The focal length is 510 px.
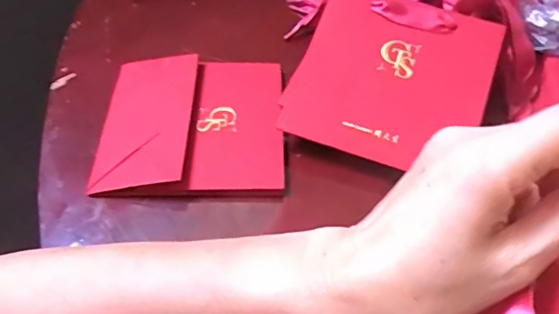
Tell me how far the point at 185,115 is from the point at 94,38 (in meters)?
0.14

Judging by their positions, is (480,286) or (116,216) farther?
(116,216)

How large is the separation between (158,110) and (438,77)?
0.714 feet

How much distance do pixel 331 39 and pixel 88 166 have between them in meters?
0.21

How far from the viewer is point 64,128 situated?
410 mm

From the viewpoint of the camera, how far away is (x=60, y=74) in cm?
44.1

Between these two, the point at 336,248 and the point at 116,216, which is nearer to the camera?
the point at 336,248

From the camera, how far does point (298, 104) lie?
39.1cm

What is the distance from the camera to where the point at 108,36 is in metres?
0.47

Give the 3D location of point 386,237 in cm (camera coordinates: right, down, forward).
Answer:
(4.1, 3.1, 19.4)

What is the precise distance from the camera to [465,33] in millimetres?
398

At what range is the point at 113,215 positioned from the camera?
1.171 feet

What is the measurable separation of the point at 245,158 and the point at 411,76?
143 mm

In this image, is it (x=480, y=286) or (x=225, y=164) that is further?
(x=225, y=164)

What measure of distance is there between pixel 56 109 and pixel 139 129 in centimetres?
8.0

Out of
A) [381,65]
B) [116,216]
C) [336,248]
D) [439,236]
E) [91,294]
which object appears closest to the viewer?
[439,236]

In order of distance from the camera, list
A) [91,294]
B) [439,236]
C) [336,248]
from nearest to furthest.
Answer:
1. [439,236]
2. [336,248]
3. [91,294]

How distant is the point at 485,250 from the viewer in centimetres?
17.7

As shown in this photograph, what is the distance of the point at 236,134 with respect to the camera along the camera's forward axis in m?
0.40

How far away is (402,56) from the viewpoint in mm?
395

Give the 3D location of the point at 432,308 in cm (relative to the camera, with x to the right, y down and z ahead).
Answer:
(5.5, 5.4, 18.3)

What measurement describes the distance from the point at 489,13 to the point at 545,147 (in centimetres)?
29.0

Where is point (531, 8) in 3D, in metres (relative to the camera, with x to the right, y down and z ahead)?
(0.208, -0.122, 0.420)
